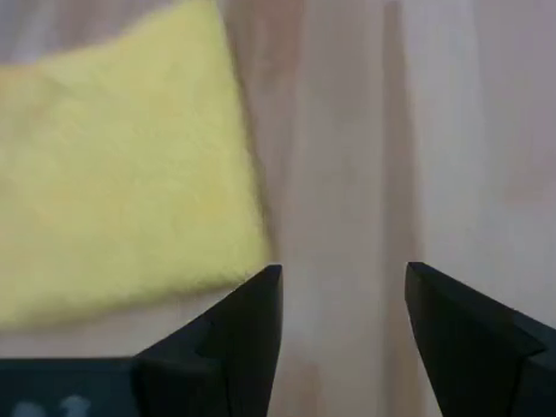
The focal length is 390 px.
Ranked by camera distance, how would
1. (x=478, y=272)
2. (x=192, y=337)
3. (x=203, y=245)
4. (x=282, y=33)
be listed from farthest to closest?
(x=282, y=33) > (x=203, y=245) > (x=478, y=272) > (x=192, y=337)

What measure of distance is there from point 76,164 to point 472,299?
0.207 m

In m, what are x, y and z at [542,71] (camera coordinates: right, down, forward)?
(0.123, -0.064, 0.172)

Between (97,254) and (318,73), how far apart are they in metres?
0.141

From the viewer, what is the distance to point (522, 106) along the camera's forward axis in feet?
0.552

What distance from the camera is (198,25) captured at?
8.62 inches

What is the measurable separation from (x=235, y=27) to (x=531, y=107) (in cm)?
15.9

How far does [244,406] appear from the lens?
0.067 metres

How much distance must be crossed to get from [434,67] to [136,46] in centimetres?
16.5

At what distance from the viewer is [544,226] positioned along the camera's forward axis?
0.492ft

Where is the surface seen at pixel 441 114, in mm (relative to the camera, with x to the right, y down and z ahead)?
(76, -44, 176)

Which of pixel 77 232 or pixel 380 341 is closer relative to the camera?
pixel 380 341

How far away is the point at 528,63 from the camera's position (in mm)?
175

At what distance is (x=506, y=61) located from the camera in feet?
0.582

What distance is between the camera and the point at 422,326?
90 mm

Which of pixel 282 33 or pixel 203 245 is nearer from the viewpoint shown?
pixel 203 245

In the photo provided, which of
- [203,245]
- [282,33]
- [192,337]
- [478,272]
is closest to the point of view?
[192,337]

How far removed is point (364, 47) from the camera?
0.198 meters

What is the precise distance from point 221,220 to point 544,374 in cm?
14.8

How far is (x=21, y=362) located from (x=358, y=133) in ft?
0.546

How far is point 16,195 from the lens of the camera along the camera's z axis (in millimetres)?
214

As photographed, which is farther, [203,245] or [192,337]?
[203,245]

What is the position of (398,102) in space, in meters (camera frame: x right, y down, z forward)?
(0.058, -0.051, 0.184)
